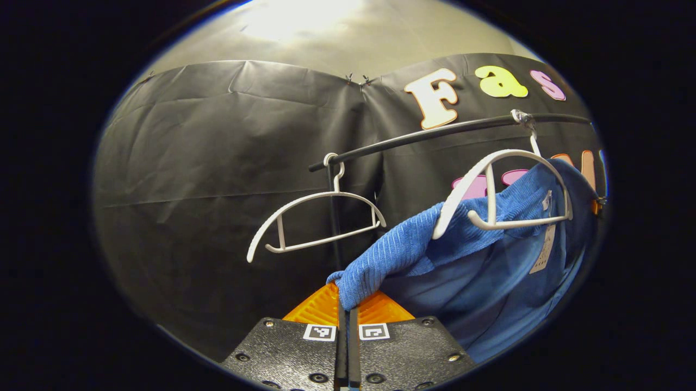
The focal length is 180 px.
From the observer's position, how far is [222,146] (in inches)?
13.45

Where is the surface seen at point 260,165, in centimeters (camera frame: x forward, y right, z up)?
(40.5, -22.3, 9.5)

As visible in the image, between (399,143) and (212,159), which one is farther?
(212,159)

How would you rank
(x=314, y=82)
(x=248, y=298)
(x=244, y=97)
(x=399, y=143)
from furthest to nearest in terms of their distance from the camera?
(x=314, y=82), (x=244, y=97), (x=248, y=298), (x=399, y=143)

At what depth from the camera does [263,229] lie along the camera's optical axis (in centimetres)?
19.9

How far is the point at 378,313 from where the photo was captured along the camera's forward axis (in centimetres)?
8.0

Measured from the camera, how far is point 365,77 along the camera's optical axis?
91.3 centimetres

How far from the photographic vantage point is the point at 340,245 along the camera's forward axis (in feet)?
1.13

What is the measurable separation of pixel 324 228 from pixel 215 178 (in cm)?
32.7

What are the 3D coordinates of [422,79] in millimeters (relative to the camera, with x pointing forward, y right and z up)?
(610, 372, 663)

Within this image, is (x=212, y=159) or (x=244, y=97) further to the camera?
(x=244, y=97)

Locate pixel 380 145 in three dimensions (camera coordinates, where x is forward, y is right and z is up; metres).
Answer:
(0.286, 0.059, 0.103)

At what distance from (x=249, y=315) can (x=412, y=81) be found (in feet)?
4.10

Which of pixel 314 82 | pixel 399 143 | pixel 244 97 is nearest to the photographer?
pixel 399 143

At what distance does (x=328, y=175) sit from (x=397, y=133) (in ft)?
1.82

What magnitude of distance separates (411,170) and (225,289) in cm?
79.3

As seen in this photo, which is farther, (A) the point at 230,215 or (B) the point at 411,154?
(B) the point at 411,154

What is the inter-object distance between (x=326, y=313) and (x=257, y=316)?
43.8 centimetres

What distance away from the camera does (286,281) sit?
39.0 centimetres

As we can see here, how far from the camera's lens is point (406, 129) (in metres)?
0.70

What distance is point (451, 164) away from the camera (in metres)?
0.57

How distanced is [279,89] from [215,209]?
0.54 metres

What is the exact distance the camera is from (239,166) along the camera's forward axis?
14.40 inches
